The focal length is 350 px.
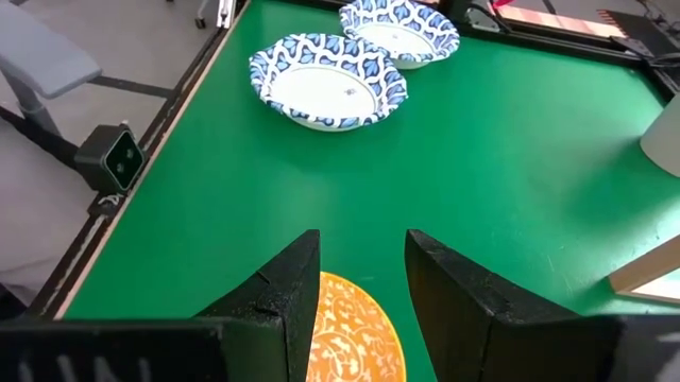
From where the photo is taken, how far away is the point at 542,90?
21.90 inches

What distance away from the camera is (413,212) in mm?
362

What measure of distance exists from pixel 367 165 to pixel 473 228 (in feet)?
0.436

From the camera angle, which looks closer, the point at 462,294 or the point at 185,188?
the point at 462,294

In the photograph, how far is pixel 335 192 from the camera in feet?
1.192

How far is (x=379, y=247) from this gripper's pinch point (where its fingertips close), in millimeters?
224

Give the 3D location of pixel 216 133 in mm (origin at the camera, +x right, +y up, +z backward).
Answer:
(-140, 68, -392)

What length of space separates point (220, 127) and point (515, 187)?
1.156 ft

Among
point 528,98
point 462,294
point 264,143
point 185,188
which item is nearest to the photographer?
point 462,294

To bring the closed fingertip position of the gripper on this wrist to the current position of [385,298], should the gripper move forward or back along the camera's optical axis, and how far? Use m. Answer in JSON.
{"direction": "forward", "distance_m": 0.190}

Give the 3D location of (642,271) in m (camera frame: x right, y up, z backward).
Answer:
(0.273, -0.070, -0.308)

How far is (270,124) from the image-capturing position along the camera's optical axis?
1.357ft

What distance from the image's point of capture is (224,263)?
298mm

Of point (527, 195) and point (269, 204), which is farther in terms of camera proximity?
point (527, 195)

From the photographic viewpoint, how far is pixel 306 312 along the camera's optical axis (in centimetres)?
7.8

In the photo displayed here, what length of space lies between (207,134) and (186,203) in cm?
9.8

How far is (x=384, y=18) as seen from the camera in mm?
596

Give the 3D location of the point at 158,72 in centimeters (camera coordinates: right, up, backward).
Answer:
(-90.7, 60.7, -172.9)

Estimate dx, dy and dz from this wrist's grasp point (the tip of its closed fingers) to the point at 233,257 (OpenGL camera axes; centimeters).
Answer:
(-10.3, -3.8, -19.4)

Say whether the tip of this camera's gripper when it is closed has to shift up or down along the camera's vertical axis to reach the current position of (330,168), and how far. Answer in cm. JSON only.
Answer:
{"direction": "up", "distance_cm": 4.6}

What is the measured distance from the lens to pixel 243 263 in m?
0.301

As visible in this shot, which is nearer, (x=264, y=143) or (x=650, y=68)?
(x=264, y=143)

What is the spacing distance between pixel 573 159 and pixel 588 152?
0.119 feet

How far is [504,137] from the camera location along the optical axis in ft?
1.521

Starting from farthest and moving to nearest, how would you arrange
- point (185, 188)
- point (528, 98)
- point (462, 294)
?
point (528, 98), point (185, 188), point (462, 294)

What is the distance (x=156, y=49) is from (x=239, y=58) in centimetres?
170.4

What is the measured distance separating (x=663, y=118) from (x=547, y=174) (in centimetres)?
19.5
